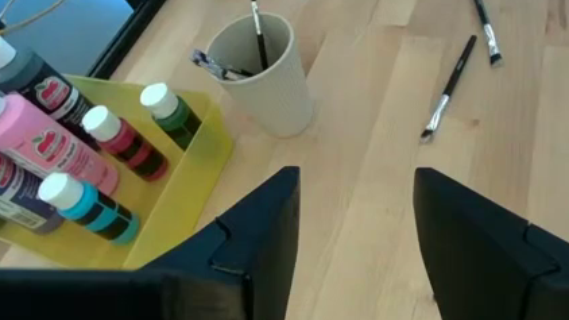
Would the NumPy slice img[:, img.shape[1] // 2:] include the pink bottle seen at (x=16, y=130)?
no
To make the pink bottle seen at (x=16, y=130)'s bounding box enclose the cup as well, do you extend it on the right or left side?
right
In the camera's view, which way, right or left, should the cup be pushed to move it toward the gripper?
right
